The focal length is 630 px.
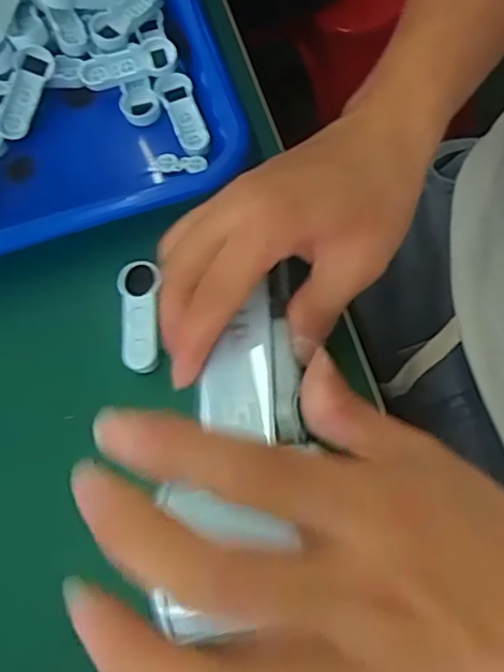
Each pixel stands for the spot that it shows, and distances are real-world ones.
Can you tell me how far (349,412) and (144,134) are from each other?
19.1 centimetres

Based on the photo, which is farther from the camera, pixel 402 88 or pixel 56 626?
pixel 56 626

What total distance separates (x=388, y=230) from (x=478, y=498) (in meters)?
0.10

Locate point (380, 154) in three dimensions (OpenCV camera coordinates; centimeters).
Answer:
(5.2, -7.4, 24.1)

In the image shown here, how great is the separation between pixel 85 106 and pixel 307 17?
1.445 feet

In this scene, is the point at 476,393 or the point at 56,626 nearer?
the point at 56,626

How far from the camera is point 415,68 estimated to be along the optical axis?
25.0 cm

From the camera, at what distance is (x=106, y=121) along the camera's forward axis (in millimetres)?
331

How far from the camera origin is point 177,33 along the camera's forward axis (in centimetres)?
33.3

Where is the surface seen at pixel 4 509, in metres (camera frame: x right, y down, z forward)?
(-0.103, 0.069, 0.305)

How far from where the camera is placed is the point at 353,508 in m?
0.17

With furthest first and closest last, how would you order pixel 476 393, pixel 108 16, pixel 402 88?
1. pixel 476 393
2. pixel 108 16
3. pixel 402 88

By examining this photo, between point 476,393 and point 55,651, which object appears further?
point 476,393

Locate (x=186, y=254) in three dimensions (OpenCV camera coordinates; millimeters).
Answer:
(-25, -34, 250)

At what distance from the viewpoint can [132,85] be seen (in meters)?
0.33

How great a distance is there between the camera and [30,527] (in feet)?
1.00

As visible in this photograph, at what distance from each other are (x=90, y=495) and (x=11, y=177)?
216mm

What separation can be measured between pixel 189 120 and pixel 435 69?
0.14m

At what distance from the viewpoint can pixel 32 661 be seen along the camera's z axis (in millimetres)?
289

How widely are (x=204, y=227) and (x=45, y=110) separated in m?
0.15

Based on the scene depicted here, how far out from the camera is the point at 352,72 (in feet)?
2.31

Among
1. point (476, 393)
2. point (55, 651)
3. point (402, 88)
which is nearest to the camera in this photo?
point (402, 88)

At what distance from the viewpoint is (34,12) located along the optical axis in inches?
13.04
